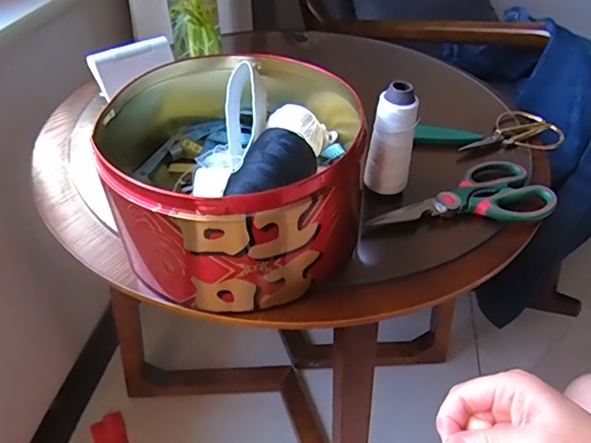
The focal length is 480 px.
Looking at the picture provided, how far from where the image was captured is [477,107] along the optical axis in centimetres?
67.3

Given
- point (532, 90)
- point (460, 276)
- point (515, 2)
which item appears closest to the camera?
point (460, 276)

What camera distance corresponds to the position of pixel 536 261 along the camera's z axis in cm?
89.8

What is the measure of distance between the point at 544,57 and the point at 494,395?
24.06 inches

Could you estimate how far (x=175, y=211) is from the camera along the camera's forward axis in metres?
0.308

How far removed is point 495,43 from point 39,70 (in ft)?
2.385

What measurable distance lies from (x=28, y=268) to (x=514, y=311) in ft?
2.973

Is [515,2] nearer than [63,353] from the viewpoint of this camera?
No

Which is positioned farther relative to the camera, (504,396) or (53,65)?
(53,65)

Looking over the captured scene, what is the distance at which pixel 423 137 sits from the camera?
55.2 cm

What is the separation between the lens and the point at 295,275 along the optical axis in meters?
0.365

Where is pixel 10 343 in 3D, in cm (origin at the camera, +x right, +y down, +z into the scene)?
(-43.1, 18.5, 75.1)

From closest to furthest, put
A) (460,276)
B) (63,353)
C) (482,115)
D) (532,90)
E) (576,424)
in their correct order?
1. (576,424)
2. (460,276)
3. (482,115)
4. (532,90)
5. (63,353)

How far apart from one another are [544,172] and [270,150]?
13.33 inches

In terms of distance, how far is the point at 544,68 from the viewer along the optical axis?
71.7 centimetres

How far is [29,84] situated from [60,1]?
0.133 meters

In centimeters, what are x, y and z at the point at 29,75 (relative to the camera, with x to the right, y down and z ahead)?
(-38.9, -21.3, 72.3)

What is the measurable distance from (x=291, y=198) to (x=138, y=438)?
0.757m

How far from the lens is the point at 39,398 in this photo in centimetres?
80.5

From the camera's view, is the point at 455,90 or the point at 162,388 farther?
the point at 162,388

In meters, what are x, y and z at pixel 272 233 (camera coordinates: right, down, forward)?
(-0.015, 0.008, 0.322)

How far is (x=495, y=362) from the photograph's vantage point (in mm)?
1032

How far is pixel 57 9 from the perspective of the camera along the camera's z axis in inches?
28.78
